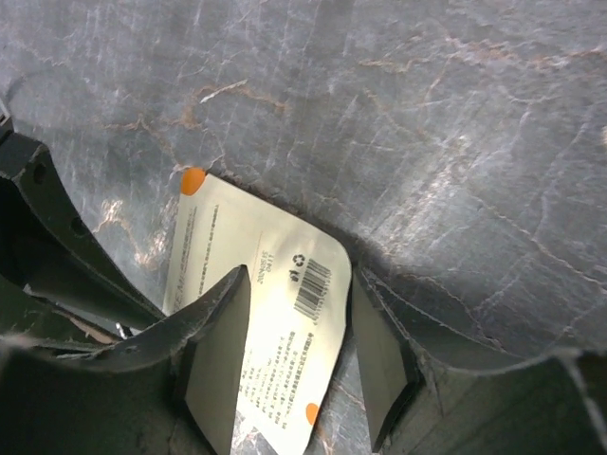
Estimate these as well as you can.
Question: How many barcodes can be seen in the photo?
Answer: There is one barcode.

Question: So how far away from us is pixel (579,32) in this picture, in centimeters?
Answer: The range from the camera to pixel (579,32) is 10.9 centimetres.

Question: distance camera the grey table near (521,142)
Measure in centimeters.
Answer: The distance between the camera and the grey table near (521,142) comes out to 11.9 centimetres.

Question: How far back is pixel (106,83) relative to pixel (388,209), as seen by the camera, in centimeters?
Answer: Depth-wise, pixel (106,83) exceeds pixel (388,209) by 12.1 centimetres.

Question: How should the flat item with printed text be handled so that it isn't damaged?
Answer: Grip it gently by its edges and avoid bending or creasing its cover.

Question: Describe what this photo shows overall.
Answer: A cream-coloured book or booklet with printed text, a barcode and orange corners lies on a dark grey, stone-like surface with pale and brownish veins. Two dark gripper fingers reach in from the bottom edge, close to the book. Another black object extends in from the left side.

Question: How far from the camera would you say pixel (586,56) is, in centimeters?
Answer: The camera sees pixel (586,56) at a depth of 10.9 centimetres.

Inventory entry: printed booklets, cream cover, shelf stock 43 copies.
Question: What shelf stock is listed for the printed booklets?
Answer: 43 copies

